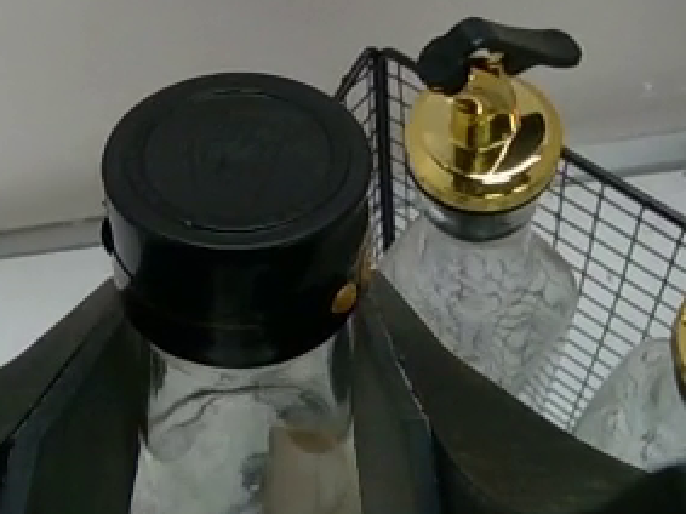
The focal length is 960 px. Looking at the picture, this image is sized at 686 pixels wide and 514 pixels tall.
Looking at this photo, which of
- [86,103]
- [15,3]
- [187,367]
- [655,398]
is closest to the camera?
[187,367]

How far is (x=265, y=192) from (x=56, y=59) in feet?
1.337

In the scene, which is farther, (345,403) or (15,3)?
(15,3)

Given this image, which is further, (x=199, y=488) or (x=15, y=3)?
(x=15, y=3)

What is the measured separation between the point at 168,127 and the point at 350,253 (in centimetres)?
2.6

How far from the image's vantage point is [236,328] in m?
0.111

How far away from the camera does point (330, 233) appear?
0.103 m

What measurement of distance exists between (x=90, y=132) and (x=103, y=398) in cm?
43.9

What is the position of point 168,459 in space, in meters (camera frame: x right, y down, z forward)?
(-0.024, 0.027, 0.133)

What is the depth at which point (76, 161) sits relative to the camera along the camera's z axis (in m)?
0.547

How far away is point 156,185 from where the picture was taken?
0.105 meters

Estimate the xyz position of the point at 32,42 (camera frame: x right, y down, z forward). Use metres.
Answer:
(-0.155, -0.107, 0.463)

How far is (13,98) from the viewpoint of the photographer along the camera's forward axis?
49.5 centimetres

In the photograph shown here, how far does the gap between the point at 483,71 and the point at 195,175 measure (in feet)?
0.321

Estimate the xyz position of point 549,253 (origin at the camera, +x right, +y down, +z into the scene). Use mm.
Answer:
(57, -1, 273)

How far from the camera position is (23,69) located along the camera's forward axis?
0.479 meters

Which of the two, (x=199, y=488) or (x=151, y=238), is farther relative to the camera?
(x=199, y=488)

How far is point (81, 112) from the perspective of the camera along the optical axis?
51.2cm

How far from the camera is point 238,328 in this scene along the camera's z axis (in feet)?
0.365

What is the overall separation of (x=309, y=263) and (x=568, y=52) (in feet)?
0.380

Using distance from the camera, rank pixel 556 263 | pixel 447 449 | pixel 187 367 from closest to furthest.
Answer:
pixel 447 449
pixel 187 367
pixel 556 263

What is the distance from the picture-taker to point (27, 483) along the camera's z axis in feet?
0.262

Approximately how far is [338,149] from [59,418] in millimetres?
42
